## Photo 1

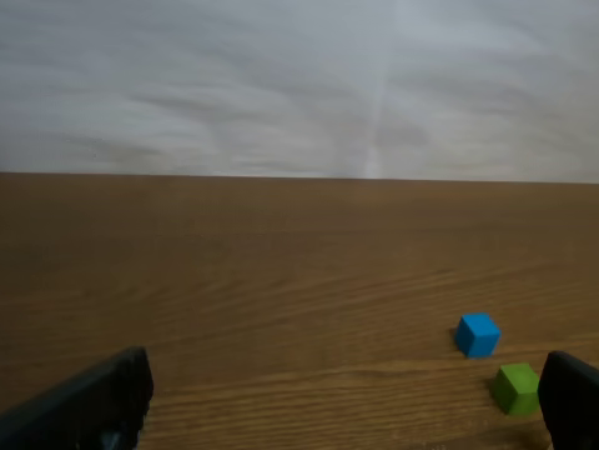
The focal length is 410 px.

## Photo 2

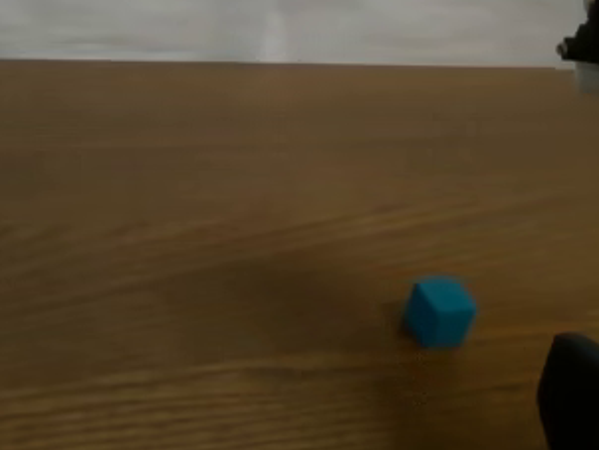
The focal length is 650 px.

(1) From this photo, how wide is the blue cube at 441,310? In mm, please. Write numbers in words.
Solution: thirty-nine millimetres
